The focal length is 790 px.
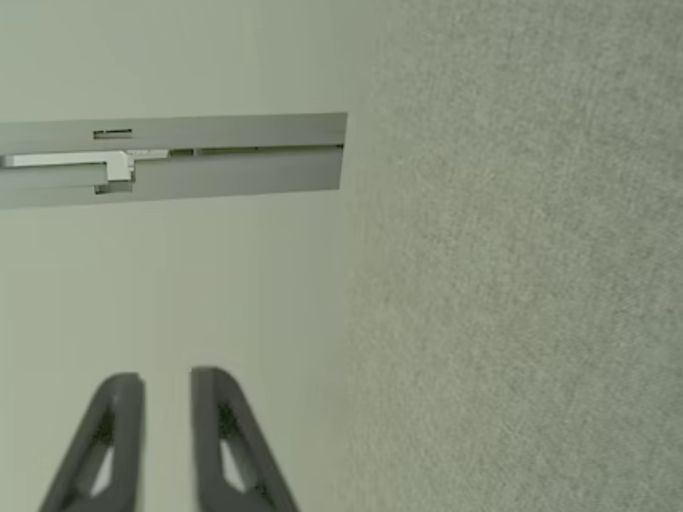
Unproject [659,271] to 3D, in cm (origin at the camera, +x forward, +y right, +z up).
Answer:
(20.2, 7.0, -0.4)

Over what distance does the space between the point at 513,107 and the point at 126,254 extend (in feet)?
1.837

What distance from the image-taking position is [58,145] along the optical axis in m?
0.693

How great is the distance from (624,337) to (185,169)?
22.75 inches

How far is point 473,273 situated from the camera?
0.927 ft

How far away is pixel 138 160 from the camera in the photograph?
721 millimetres

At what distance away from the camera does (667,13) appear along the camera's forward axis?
0.202 metres

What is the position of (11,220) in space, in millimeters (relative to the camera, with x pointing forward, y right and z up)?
(707, -308, 36)

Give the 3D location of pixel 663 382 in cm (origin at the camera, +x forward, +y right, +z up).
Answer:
(20.1, 7.2, -3.0)

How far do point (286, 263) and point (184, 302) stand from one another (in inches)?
4.35

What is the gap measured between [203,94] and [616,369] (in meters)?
0.558

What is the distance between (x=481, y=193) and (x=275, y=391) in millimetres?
635

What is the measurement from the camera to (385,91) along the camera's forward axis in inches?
14.65

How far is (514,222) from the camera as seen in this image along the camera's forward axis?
0.260 m

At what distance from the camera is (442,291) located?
0.307m

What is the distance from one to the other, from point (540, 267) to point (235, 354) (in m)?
0.625

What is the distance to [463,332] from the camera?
28.9 cm

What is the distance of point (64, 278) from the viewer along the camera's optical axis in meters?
0.749
